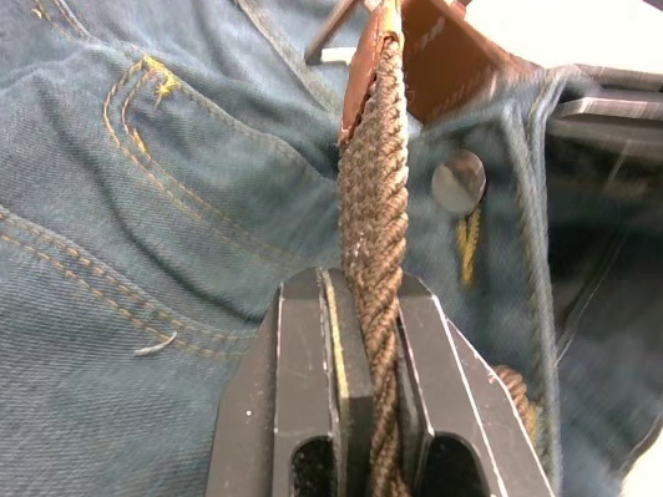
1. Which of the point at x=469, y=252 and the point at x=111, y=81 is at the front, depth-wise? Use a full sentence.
Comparing the point at x=469, y=252 with the point at x=111, y=81, the nearer to the camera is the point at x=469, y=252.
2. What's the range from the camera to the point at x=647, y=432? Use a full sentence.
The distance from the camera to the point at x=647, y=432 is 152 mm.
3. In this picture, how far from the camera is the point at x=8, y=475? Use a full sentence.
The point at x=8, y=475 appears at a camera distance of 110 mm.
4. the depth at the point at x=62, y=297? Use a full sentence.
The camera is separated from the point at x=62, y=297 by 136 mm.
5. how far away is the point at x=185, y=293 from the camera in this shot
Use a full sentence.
The depth of the point at x=185, y=293 is 155 mm.
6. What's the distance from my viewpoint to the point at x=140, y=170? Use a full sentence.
The estimated depth of the point at x=140, y=170 from the camera is 167 mm.
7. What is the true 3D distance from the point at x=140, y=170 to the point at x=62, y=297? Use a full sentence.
Taking depth into account, the point at x=140, y=170 and the point at x=62, y=297 are 52 mm apart.
